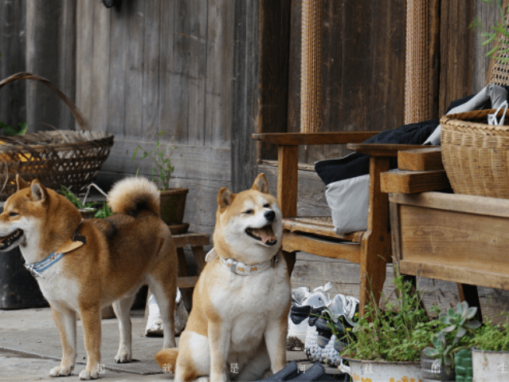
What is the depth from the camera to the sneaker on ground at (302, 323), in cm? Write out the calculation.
Edge pixels: (307, 287), (301, 349)
Physical size across the view ≈ 25.1 cm
Size in the image = √((307 − 301)² + (349 − 287)²) = 62 px
Focal length ≈ 2060 px
Distance = focal length × physical size / size in the image = 2060 × 25.1 / 62 = 834.0 cm
